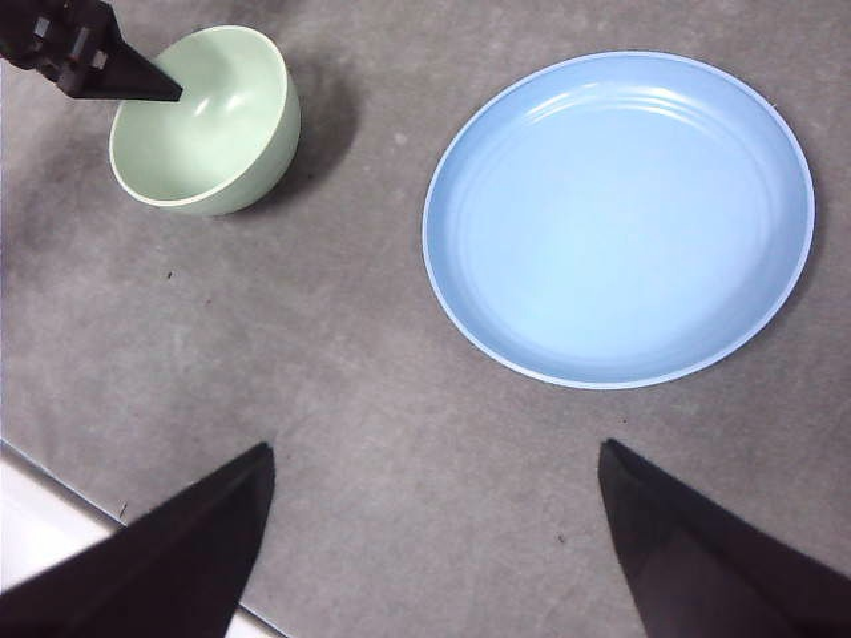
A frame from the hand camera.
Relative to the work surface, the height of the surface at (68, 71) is 10.9 cm.
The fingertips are 20.1 cm off the work surface.
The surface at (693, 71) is 2.4 cm above the work surface.
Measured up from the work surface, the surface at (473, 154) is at 1.7 cm.
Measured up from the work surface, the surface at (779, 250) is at 1.5 cm.
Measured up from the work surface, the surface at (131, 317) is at 0.0 cm.
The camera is 32.2 cm above the work surface.
